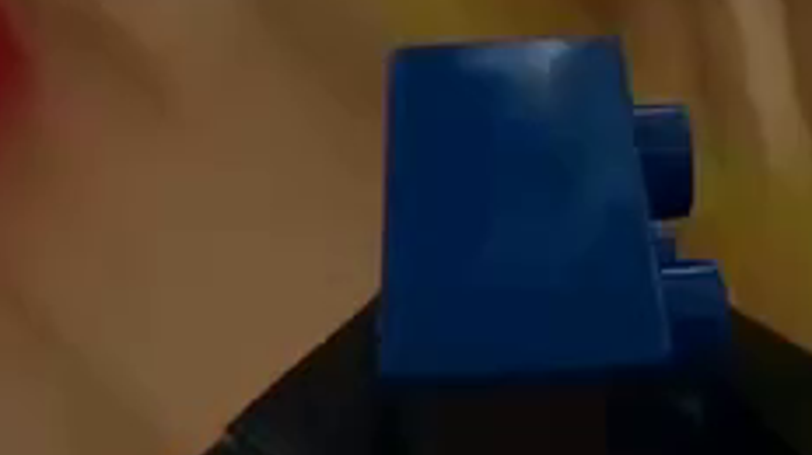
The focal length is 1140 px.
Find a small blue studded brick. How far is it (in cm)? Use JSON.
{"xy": [526, 218], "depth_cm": 8.5}
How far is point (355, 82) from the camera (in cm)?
38.9
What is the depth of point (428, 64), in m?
0.095
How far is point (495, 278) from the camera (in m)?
0.082
